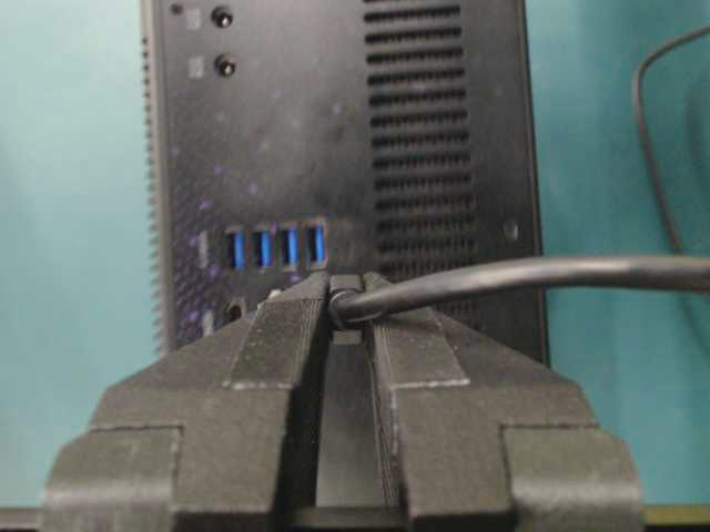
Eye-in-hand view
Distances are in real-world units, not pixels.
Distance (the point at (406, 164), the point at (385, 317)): 94 mm
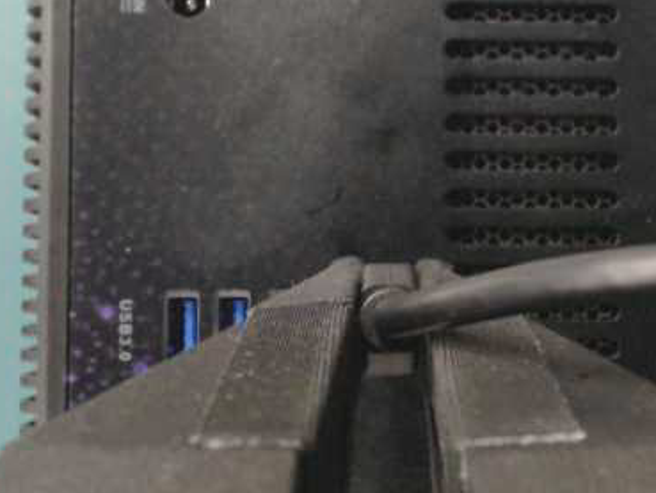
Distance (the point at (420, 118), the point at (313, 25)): 23 mm
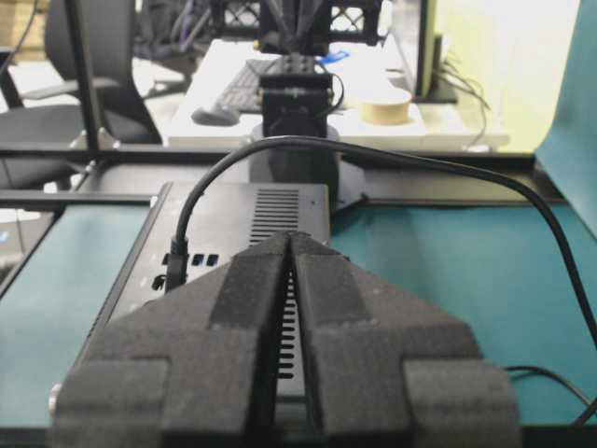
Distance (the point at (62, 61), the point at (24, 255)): 1201 mm
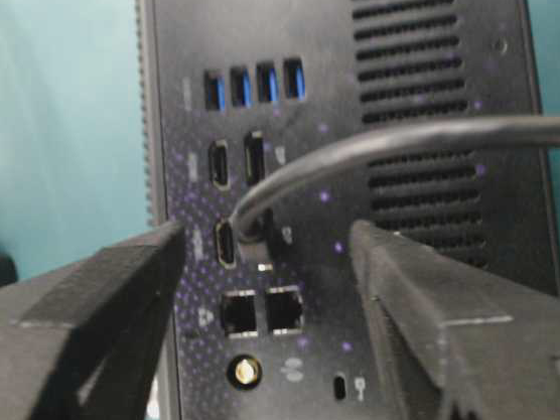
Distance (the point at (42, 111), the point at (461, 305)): 389 mm
